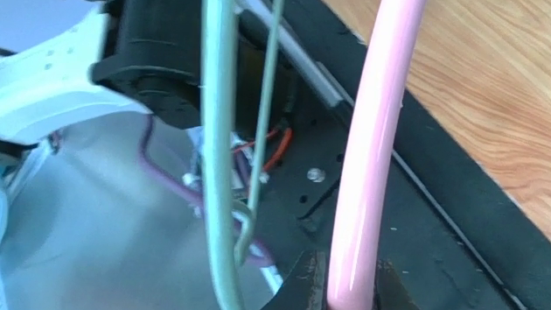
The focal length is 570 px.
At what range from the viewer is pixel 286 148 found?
1.398 ft

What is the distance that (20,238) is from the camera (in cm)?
71.4

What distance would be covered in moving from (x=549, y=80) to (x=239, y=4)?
0.30 m

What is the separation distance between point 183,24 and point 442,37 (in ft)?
0.54

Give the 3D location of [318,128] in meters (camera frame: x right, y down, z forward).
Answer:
(0.033, -0.019, 0.410)

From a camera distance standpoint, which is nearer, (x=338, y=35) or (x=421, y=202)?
(x=421, y=202)

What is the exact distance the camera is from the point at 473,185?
1.061ft

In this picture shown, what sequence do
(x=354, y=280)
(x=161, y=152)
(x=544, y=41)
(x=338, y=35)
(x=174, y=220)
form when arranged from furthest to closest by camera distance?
(x=161, y=152)
(x=174, y=220)
(x=338, y=35)
(x=544, y=41)
(x=354, y=280)

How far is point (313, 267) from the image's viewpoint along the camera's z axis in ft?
0.44

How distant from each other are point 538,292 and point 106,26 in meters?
0.30

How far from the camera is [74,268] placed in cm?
61.0

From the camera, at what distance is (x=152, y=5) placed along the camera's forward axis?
34.5 centimetres

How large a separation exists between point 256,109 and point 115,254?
246 millimetres

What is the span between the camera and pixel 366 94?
10.4 cm

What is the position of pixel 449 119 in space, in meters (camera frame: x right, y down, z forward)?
(0.110, -0.022, 0.346)

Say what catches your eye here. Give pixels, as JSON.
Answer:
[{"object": "pink hanger", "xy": [379, 131]}]

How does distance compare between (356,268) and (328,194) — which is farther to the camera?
(328,194)

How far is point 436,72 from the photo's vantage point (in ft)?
1.19
